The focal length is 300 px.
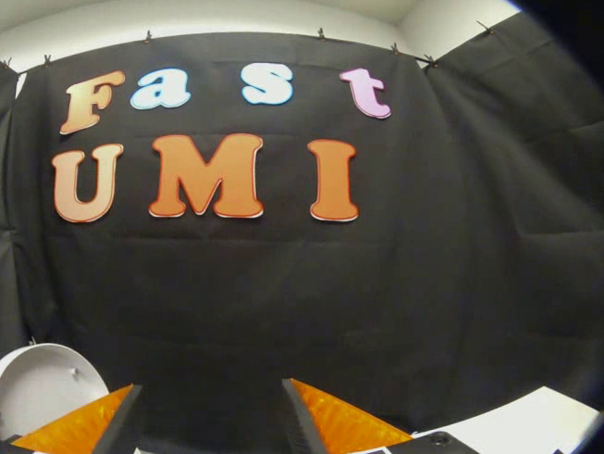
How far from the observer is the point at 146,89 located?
1.021 metres

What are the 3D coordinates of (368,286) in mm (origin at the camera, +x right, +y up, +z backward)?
(236, -223, -1010)

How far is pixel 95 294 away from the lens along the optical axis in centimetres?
87.3

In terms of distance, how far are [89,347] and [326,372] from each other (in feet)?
2.950

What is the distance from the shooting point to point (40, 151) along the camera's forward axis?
3.042 ft

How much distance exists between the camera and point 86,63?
40.17 inches

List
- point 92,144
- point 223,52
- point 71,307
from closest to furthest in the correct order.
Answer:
point 71,307 → point 92,144 → point 223,52

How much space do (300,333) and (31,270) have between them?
43.19 inches

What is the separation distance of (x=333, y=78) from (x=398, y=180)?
0.537m

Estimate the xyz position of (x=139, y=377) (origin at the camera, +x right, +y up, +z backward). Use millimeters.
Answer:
(-559, -620, -844)

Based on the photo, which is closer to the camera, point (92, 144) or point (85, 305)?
point (85, 305)

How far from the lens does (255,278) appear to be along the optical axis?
95.9 cm

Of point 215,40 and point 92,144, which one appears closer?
point 92,144

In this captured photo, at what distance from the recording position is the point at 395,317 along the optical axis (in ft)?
3.306

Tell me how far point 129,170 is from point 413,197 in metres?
1.039

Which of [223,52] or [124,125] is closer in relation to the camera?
[124,125]

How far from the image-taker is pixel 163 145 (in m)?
0.981

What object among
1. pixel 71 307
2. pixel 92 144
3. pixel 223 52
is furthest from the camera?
pixel 223 52

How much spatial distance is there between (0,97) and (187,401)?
181.6cm

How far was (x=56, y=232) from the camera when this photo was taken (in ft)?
2.904

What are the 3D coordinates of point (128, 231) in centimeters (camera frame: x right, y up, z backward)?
(-59.0, -0.3, -92.0)

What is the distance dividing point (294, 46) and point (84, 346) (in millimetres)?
1696

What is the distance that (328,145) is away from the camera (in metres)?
1.066
